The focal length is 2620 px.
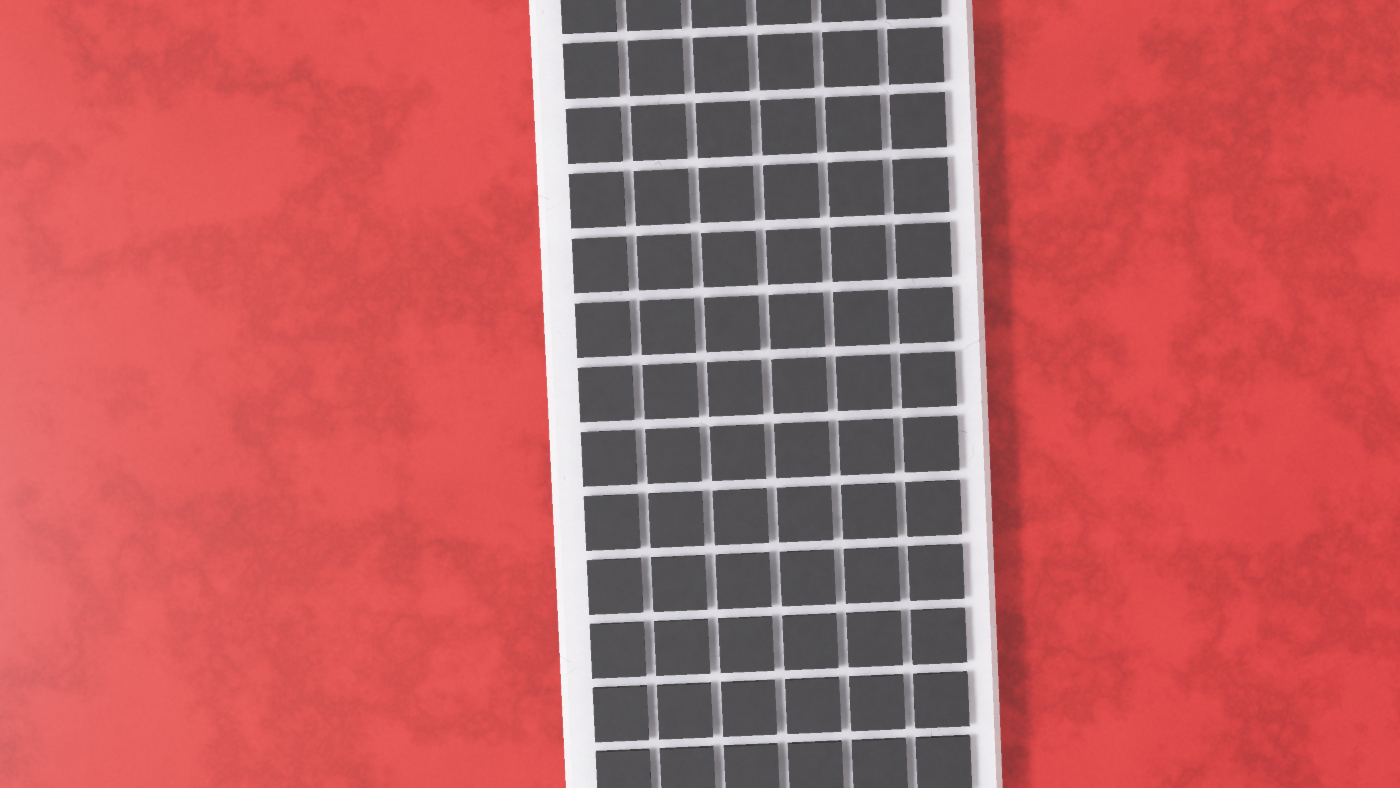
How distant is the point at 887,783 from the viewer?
0.777 meters

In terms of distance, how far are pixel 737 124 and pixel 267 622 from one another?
0.206 m

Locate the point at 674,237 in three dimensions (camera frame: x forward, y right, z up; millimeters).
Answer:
(769, -7, 46)

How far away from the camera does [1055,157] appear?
784 millimetres

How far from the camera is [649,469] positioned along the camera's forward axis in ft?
2.534

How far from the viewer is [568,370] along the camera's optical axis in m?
0.774

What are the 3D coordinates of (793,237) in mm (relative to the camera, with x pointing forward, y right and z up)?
(769, 27, 46)

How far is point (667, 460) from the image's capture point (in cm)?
77.2

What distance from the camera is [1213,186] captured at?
785 mm

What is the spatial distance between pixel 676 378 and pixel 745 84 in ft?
0.290

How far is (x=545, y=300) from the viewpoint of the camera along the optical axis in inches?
30.48

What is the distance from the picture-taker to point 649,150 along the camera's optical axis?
0.768 meters

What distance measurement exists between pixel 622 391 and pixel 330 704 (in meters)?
0.132

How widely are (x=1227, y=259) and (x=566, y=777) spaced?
251mm

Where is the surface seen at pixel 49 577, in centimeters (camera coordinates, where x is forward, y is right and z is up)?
(79.2, -19.6, -5.5)

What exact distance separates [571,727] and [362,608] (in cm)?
7.3

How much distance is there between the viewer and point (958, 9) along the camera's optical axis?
2.521ft

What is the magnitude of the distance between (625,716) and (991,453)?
0.443 feet
